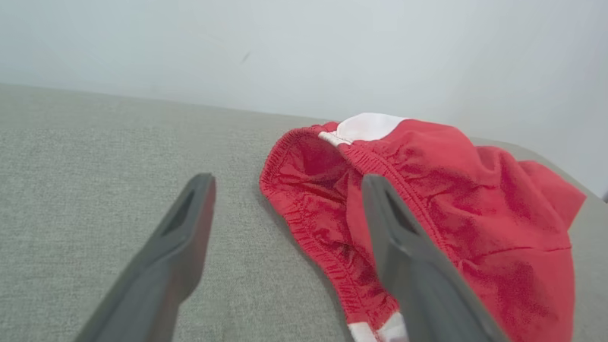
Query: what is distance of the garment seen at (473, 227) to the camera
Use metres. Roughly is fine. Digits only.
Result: 0.21
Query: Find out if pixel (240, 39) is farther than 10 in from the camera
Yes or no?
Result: Yes.
